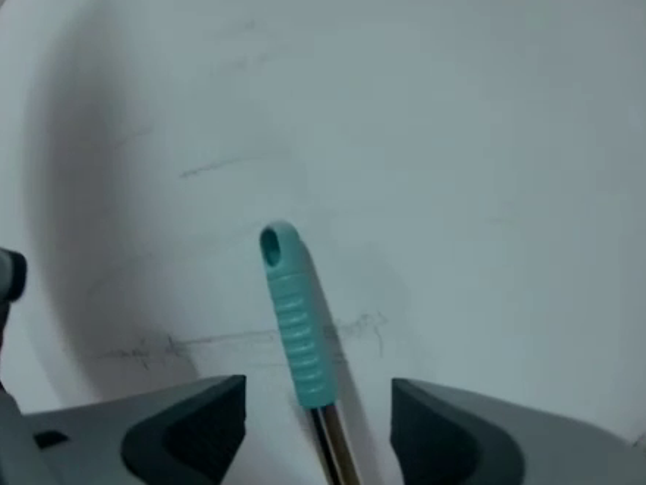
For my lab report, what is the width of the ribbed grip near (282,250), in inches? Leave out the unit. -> 0.8
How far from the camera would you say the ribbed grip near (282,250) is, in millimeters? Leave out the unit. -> 107
